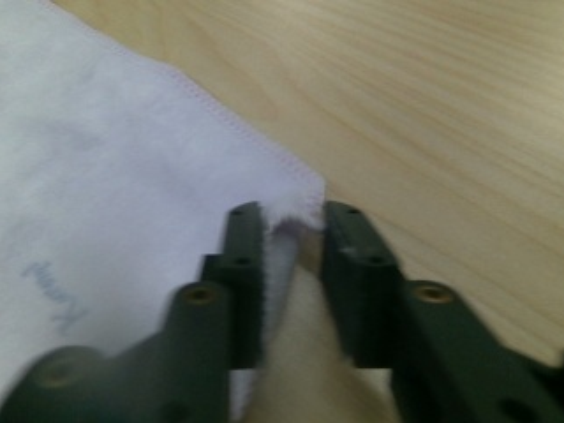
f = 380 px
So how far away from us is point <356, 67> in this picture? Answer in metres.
0.151 m.
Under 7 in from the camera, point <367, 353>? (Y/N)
Y.
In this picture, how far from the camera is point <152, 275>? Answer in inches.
3.8 in.
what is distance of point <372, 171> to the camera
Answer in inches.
5.1 in.
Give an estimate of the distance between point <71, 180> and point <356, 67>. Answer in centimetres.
11.1 cm.
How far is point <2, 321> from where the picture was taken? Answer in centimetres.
9.1 cm.
